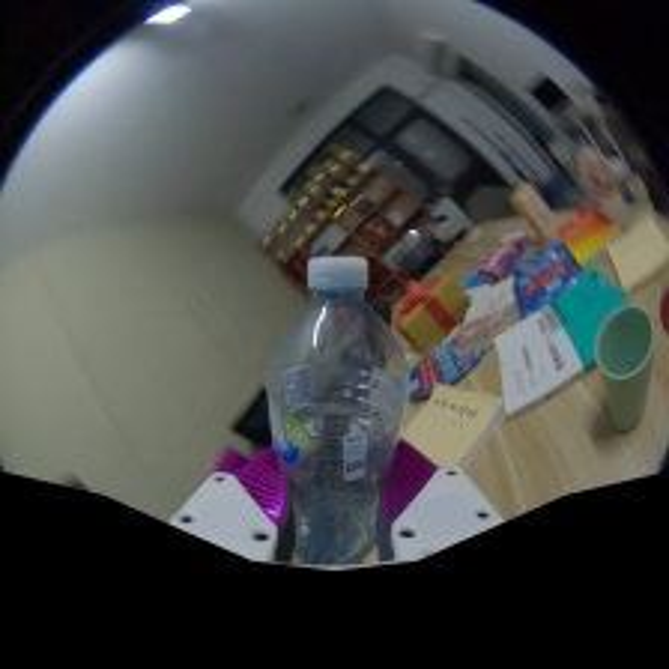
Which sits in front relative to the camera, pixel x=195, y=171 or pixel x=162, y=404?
Pixel x=162, y=404 is nearer the lens.
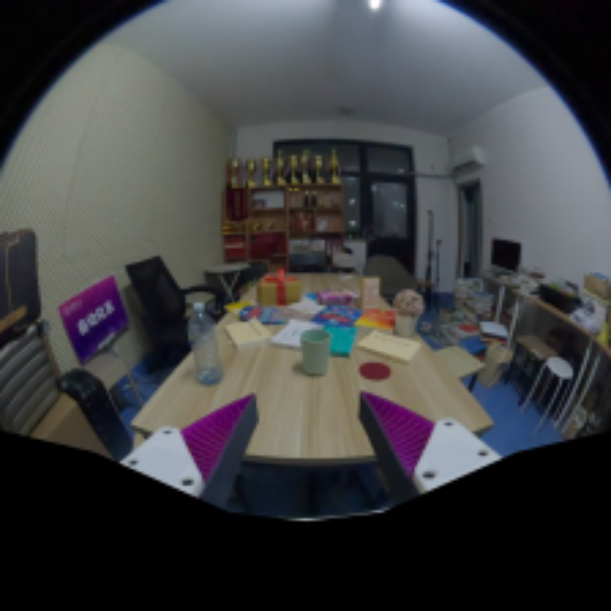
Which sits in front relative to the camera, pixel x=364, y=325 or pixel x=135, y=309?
Pixel x=364, y=325 is nearer the lens.
